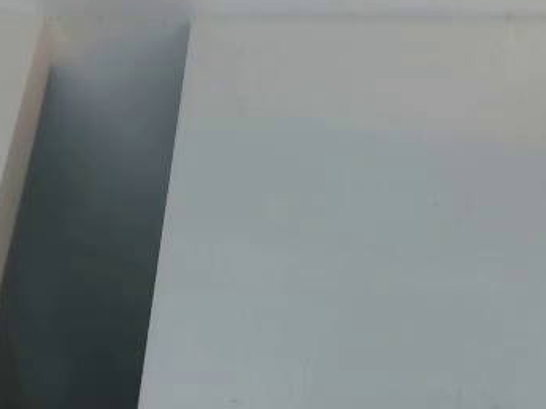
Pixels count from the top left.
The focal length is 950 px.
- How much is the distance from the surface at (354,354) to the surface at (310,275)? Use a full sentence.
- The distance of the surface at (354,354) from the surface at (310,275) is about 0.05 metres.
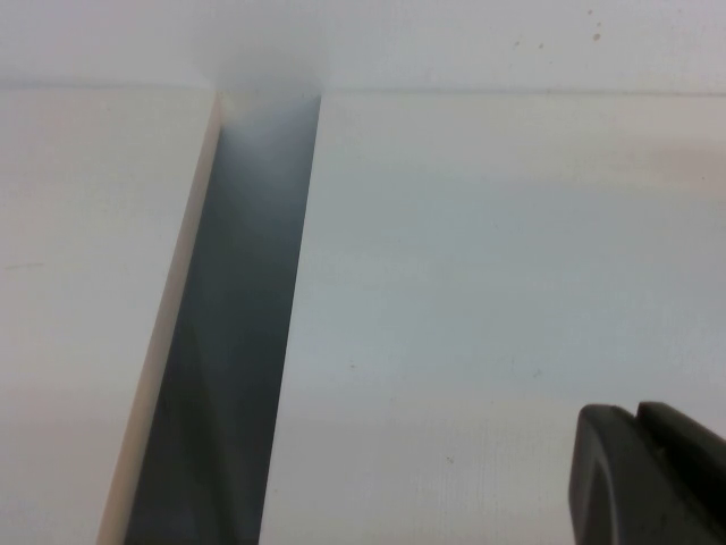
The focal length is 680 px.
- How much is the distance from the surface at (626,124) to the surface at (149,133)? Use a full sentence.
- The distance of the surface at (626,124) from the surface at (149,133) is about 0.38 metres.
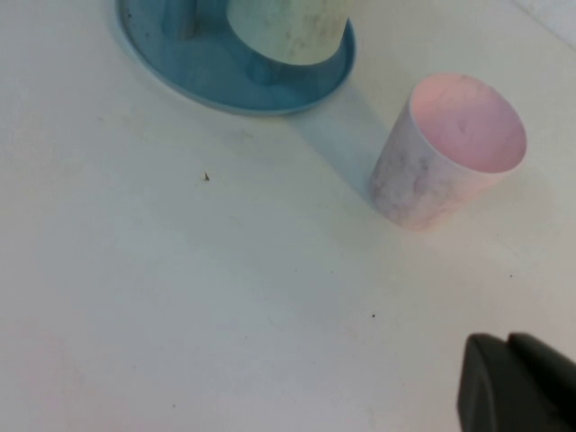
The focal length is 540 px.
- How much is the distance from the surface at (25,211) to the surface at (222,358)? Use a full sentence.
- The distance of the surface at (25,211) from the surface at (222,358) is about 0.14 metres.
